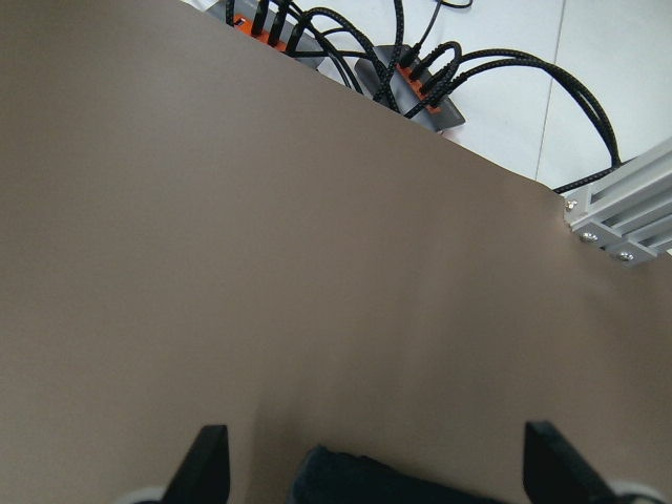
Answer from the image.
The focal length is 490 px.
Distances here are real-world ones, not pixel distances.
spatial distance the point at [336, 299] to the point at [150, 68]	180 millimetres
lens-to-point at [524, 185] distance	367 millimetres
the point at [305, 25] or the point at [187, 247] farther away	The point at [305, 25]
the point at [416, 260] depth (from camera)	313 millimetres
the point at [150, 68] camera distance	298 millimetres
